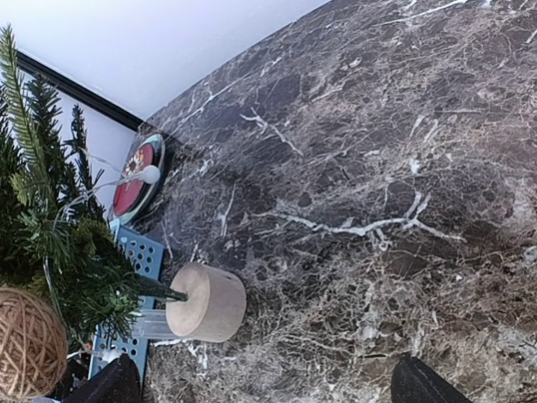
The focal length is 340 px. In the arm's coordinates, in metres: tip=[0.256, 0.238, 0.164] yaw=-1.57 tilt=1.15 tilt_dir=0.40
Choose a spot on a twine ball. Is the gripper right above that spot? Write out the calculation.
Twine ball: pixel (12, 333)
Spot straight below the gripper: (422, 376)
Gap right in the image: about -0.086 m
Gap up in the image: about 0.008 m
Image right, in the arm's axes = (cos(yaw), sin(yaw)) = (cos(-1.57), sin(-1.57)) = (0.001, -1.000)
Image up, in the arm's axes = (-sin(yaw), cos(yaw)) = (1.000, 0.001)
Move = gap right * image right + gap up * image up = -0.086 * (0.001, -1.000) + 0.008 * (1.000, 0.001) = (0.008, 0.086) m
New position = tip + move = (0.256, 0.238) + (0.008, 0.086) = (0.264, 0.324) m
Length of the move = sqrt(0.008^2 + 0.086^2) = 0.086 m
Lined up (within 0.02 m)? 0.086 >= 0.02, so no
